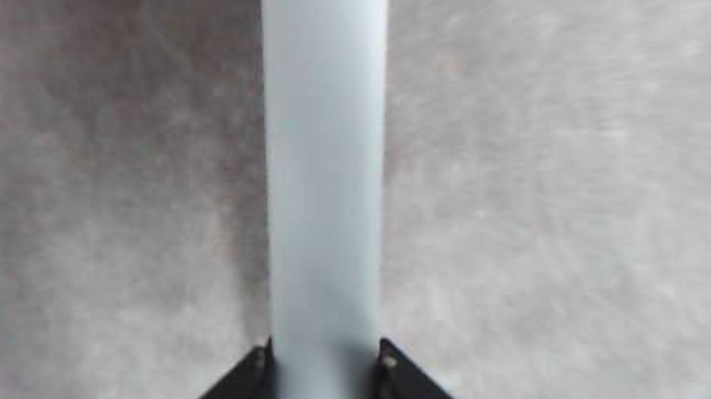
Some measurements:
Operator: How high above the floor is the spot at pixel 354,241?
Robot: 92 mm
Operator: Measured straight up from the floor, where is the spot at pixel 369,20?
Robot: 100 mm
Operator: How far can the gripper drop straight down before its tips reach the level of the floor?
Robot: 69 mm
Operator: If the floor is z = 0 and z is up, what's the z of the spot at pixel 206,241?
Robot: 0 mm
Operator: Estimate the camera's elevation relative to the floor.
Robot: 200 mm
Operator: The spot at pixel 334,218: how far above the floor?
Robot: 92 mm
